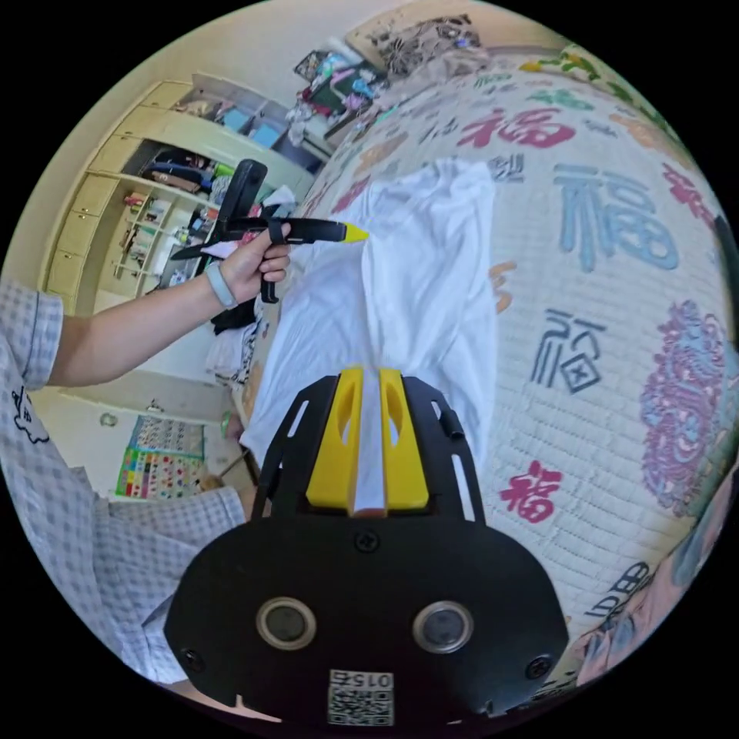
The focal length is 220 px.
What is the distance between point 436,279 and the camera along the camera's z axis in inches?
8.72

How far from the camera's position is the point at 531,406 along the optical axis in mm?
144

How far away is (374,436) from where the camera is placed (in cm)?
24.9

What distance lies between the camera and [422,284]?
233 mm

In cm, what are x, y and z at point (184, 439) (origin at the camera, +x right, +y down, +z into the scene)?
(-173.5, 59.9, 152.1)

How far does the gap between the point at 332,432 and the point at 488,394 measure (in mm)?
147

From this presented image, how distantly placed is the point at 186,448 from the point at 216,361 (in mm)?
1483

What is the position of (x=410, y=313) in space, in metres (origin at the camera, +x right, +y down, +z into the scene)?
(0.043, -0.068, 0.233)

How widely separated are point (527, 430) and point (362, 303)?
0.258 m

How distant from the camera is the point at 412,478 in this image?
6.5 centimetres

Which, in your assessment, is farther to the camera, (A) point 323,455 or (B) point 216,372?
(B) point 216,372

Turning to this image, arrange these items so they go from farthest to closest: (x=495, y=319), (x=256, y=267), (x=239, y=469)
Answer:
(x=239, y=469)
(x=256, y=267)
(x=495, y=319)

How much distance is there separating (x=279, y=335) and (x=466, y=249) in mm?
451

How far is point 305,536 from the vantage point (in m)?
0.044

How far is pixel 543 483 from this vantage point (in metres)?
0.125

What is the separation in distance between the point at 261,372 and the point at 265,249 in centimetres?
41.8

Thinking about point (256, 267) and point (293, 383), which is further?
point (293, 383)

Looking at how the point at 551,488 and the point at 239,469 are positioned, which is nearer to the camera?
the point at 551,488

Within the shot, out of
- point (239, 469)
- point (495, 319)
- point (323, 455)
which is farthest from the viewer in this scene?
point (239, 469)

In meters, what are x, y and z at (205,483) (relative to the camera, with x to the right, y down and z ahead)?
(-0.939, 0.610, 0.931)

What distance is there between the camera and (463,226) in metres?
0.207

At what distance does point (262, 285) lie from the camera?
0.258m

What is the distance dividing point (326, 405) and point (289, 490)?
4.0 cm
